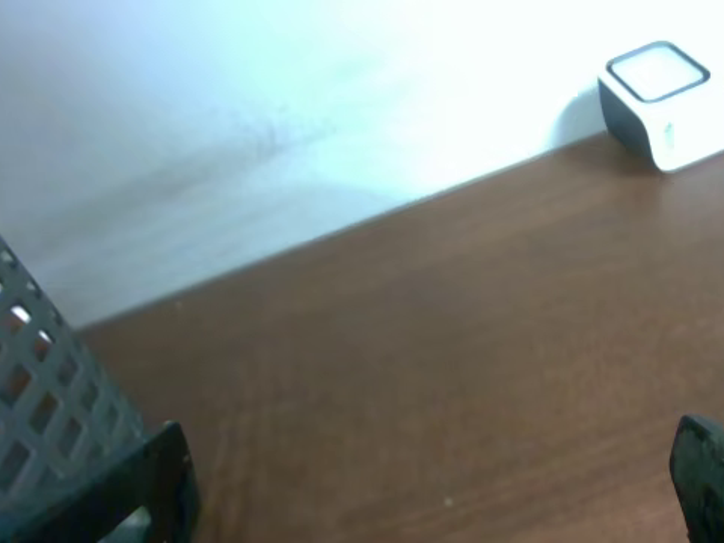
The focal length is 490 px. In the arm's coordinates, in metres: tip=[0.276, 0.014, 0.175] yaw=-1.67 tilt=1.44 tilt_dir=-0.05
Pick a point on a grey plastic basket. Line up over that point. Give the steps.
Grey plastic basket: at (42, 414)
Going straight down, the gripper lands: below the picture
Offset right in the picture ≈ -0.258 m
Offset up in the picture ≈ 0.121 m
Picture right, in the arm's axes = (cos(yaw), sin(yaw)) = (cos(-1.67), sin(-1.67)) = (-0.099, -0.995)
Picture up, in the arm's axes = (-sin(yaw), cos(yaw)) = (0.995, -0.099)
Move = offset right × picture right + offset up × picture up = -0.258 × (-0.099, -0.995) + 0.121 × (0.995, -0.099) = (0.146, 0.245) m
Target = tip + move = (0.276, 0.014) + (0.146, 0.245) = (0.422, 0.259) m
Distance to move = √(0.146² + 0.245²) = 0.285 m
Lined up before the move (within 0.02 m)? 0.285 ≥ 0.02, so no
